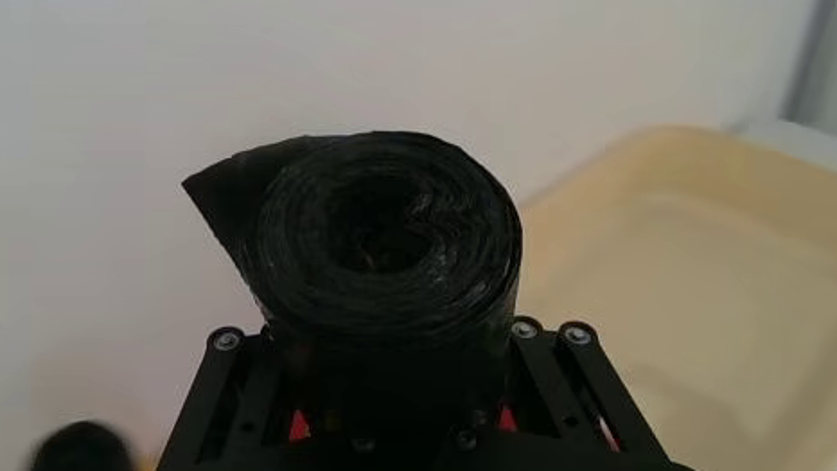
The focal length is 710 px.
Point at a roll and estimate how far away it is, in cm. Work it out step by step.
Position in the image: (372, 245)
Opposite edges: (270, 331), (513, 203)
Size in the image = √((513 − 270)² + (331 − 203)²) = 275 px
Real size ≈ 4.8 cm
Distance from the camera = focal length × real size ÷ size in the image = 710 × 4.8 ÷ 275 = 12.4 cm
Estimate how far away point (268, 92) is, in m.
0.342
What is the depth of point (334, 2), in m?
0.351
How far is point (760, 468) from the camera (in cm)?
44.9
